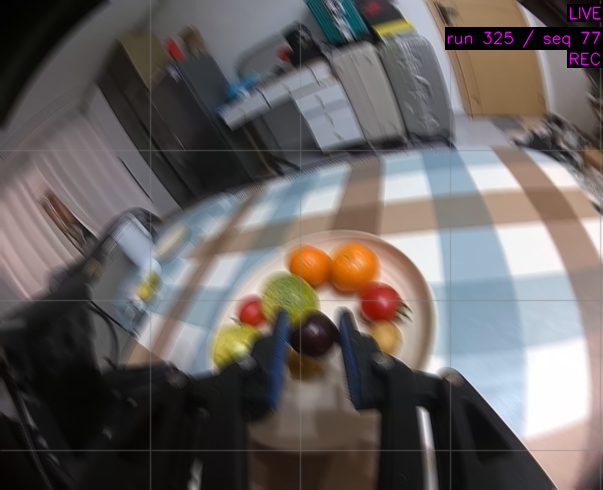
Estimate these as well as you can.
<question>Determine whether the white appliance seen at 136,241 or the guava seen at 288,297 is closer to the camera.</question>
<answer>guava</answer>
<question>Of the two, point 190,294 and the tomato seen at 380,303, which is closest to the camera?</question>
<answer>tomato seen at 380,303</answer>
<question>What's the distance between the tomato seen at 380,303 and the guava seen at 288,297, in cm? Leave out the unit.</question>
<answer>7.0</answer>
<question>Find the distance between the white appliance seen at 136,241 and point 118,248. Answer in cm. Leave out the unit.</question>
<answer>25.3</answer>
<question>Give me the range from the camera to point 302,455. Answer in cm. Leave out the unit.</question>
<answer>12.4</answer>
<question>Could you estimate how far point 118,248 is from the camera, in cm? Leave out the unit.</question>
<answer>92.5</answer>
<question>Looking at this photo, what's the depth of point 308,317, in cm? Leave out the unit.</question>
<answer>12.1</answer>
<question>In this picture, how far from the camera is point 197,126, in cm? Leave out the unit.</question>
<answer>158.7</answer>
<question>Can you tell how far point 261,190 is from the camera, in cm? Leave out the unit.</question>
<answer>50.4</answer>
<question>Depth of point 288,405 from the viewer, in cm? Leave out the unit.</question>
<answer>15.5</answer>
